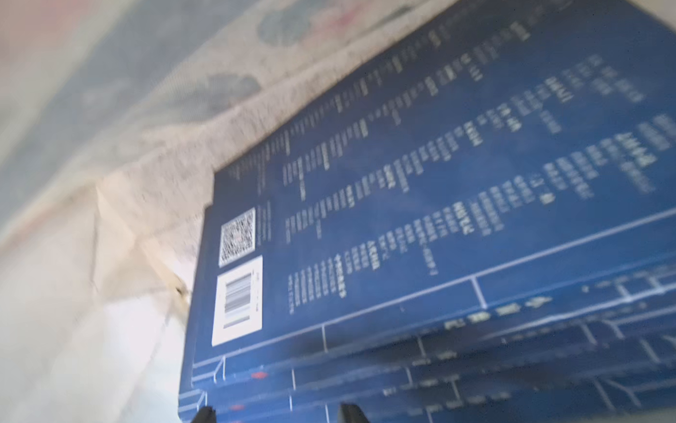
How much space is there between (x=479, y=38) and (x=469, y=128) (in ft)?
0.162

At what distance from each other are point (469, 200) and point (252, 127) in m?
0.132

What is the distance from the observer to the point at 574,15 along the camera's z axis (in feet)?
0.469

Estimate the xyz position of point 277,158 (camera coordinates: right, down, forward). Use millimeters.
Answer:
(-36, -28, 186)

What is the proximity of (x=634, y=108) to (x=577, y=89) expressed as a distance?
0.016 metres

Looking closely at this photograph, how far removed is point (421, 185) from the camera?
134 mm

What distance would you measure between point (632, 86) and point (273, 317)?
138 millimetres

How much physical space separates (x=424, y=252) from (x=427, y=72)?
3.44 inches

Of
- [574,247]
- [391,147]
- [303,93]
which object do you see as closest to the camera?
[574,247]

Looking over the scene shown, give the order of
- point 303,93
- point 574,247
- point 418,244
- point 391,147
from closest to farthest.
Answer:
point 574,247 → point 418,244 → point 391,147 → point 303,93

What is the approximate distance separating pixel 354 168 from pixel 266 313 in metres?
0.072

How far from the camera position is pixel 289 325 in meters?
0.128

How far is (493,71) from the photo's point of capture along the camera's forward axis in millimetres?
147

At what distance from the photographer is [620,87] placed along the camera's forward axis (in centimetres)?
11.9

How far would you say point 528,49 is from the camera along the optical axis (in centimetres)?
14.4

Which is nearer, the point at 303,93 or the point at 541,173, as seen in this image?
the point at 541,173

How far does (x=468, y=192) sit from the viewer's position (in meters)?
0.123

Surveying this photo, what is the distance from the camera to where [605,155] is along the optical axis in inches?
4.33

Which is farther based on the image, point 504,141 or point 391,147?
point 391,147

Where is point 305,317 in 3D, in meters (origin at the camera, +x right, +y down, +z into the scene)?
(-0.014, 0.039, 0.127)

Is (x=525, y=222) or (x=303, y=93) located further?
(x=303, y=93)

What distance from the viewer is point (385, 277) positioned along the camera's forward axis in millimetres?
121

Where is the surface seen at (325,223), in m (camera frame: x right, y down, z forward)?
(-0.007, 0.005, 0.146)
